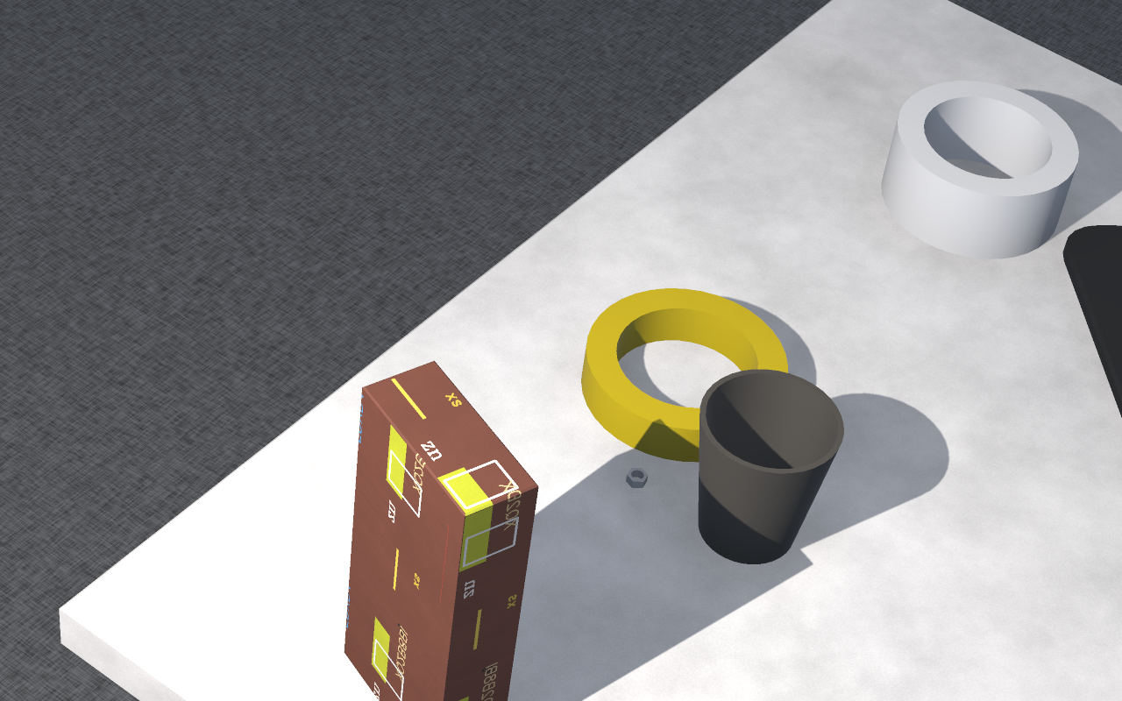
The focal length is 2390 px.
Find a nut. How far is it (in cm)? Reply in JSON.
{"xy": [638, 474], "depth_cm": 123.3}
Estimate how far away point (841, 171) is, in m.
1.436
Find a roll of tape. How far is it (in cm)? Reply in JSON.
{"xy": [969, 199], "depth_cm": 136.3}
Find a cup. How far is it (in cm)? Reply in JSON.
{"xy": [768, 436], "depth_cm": 120.9}
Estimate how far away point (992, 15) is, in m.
3.061
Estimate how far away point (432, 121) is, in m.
2.783
